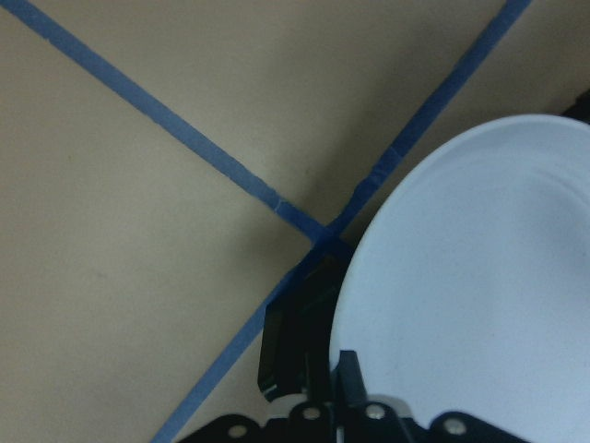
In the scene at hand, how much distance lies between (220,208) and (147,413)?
127 millimetres

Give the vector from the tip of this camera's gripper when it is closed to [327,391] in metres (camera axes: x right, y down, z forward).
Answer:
(-0.003, -0.007, -0.032)

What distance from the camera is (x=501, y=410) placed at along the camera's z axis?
0.218m

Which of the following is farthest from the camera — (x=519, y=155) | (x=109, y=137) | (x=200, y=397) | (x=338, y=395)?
(x=200, y=397)

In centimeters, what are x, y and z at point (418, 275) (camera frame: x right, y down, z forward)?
(5.6, 2.4, 19.7)

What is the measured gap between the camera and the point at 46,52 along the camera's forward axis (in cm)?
20.2

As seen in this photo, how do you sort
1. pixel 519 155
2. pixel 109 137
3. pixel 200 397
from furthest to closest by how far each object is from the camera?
pixel 200 397 → pixel 109 137 → pixel 519 155

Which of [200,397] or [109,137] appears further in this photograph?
[200,397]

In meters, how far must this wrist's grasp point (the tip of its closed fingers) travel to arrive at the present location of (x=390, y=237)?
0.064

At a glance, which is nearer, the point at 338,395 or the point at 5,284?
the point at 338,395

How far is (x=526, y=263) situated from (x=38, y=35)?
26.0cm

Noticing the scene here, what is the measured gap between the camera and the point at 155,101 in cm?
20.9

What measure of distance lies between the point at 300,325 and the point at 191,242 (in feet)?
0.238

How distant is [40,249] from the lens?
22.2 centimetres

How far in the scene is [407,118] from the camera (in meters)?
0.214

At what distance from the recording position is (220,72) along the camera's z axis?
0.207 metres

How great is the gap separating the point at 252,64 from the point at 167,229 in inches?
3.67

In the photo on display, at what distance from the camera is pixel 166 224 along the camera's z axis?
22.1 centimetres

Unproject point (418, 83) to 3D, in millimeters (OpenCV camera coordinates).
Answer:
(60, -69, 211)

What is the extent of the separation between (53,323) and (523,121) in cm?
25.0

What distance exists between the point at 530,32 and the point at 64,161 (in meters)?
0.238

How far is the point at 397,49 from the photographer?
20.7cm

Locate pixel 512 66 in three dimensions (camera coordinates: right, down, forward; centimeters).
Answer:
(10.6, -7.7, 21.1)

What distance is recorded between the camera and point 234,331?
0.235m

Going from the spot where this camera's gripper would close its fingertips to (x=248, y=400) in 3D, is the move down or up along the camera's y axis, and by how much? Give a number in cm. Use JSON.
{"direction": "down", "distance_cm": 4.3}

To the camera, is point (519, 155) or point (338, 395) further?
point (519, 155)

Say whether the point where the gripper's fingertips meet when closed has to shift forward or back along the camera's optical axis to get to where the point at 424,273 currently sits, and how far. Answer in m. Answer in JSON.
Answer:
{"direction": "forward", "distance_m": 0.038}
